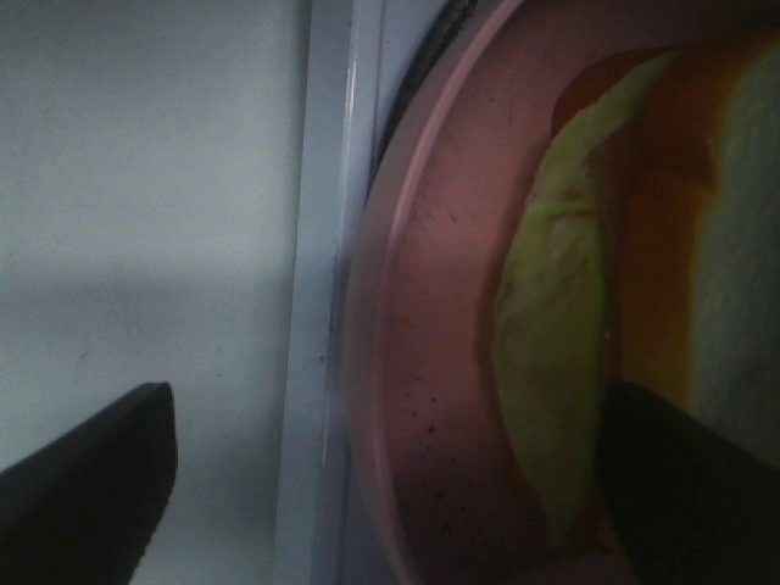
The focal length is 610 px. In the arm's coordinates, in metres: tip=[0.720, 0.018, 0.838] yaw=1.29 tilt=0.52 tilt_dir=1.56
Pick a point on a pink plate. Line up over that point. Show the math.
Pink plate: at (432, 453)
Where the gripper would land: (376, 416)
Gap right in the image: about 0.029 m
Gap up in the image: about -0.027 m
Image right, in the arm's axes = (cos(yaw), sin(yaw)) = (cos(1.29), sin(1.29)) = (0.277, 0.961)
Image up, in the arm's axes = (-sin(yaw), cos(yaw)) = (-0.961, 0.277)
Move = gap right * image right + gap up * image up = 0.029 * (0.277, 0.961) + (-0.027) * (-0.961, 0.277) = (0.034, 0.020) m
New position = tip + move = (0.720, 0.018) + (0.034, 0.020) = (0.754, 0.038) m
Distance to move = sqrt(0.034^2 + 0.020^2) = 0.039 m
Lined up before the move (within 0.02 m)? 0.039 >= 0.02, so no
